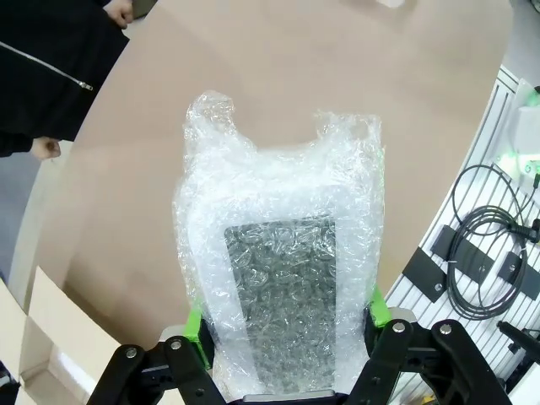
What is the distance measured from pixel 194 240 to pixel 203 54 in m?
0.44

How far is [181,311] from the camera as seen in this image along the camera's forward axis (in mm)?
468

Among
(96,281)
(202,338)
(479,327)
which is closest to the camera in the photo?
(202,338)

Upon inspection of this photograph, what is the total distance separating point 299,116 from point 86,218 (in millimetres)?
405

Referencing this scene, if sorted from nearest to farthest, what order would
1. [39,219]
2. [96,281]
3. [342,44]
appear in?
[342,44], [96,281], [39,219]

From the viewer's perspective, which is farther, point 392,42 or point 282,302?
point 392,42

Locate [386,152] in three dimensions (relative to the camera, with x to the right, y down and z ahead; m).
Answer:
(0.163, -0.094, 0.423)

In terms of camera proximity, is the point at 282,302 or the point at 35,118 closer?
the point at 282,302

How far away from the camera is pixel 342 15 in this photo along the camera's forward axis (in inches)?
16.27

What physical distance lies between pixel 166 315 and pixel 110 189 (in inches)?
9.24

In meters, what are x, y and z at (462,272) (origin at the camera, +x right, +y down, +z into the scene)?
(0.385, 0.117, 0.537)

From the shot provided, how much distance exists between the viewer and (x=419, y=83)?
1.345 ft

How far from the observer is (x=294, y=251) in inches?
4.34

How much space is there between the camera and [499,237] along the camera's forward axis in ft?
1.74

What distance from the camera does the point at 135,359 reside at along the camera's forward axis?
8.9 centimetres

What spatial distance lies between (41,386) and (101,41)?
785mm

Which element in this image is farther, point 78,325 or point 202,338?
point 78,325

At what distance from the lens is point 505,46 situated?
38.5cm

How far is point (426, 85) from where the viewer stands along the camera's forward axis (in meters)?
0.41

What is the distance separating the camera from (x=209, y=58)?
438 millimetres

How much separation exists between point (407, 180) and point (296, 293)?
0.37 meters

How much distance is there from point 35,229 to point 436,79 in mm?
1976

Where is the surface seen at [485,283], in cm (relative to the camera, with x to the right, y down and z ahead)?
(45.3, 14.7, 53.7)
